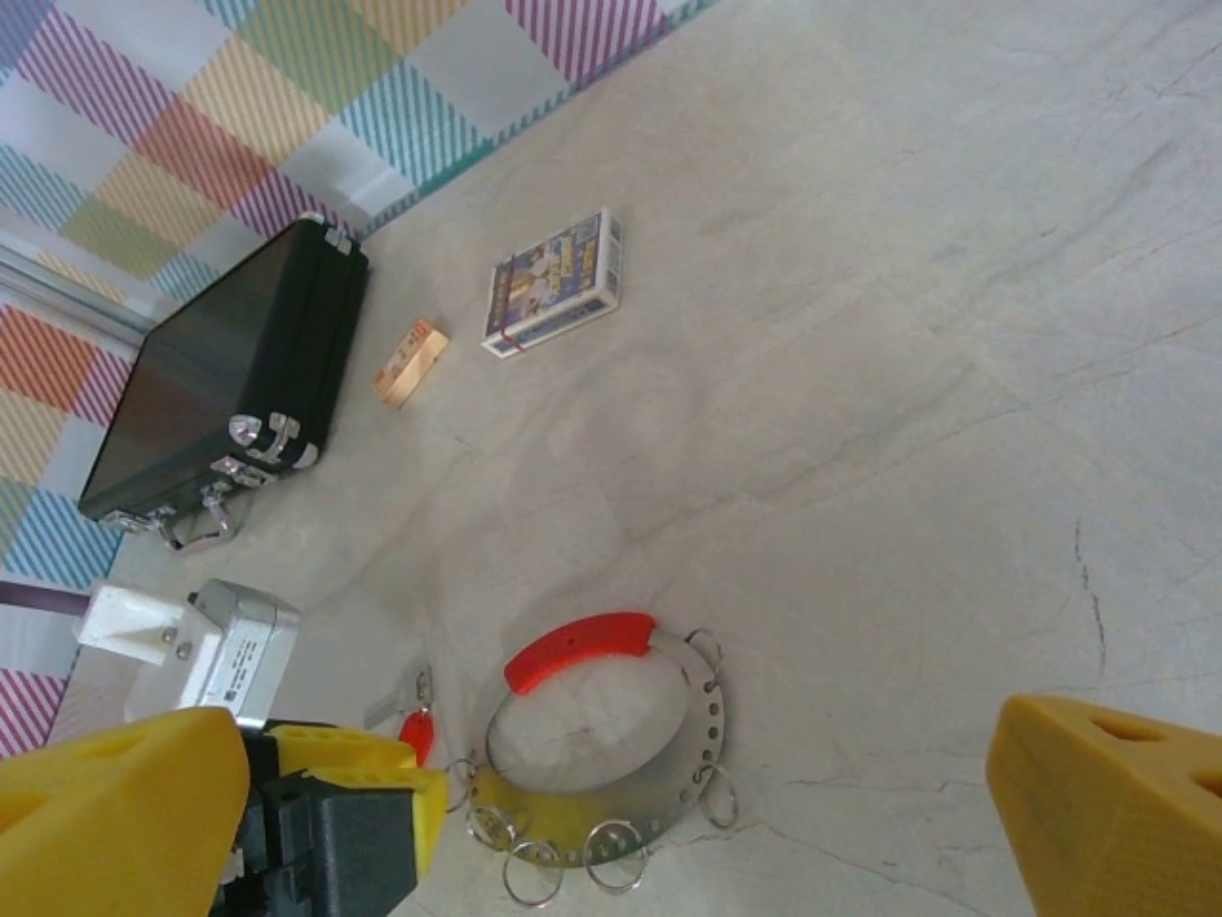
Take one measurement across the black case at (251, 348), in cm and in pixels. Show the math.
Actual size ≈ 29.4 cm
Endpoints: (172, 546), (305, 217)
Size in pixels = √((305 − 172)² + (546 − 217)²) = 355 px
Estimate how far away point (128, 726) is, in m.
0.086
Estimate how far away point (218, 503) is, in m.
0.571
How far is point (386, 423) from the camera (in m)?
0.507
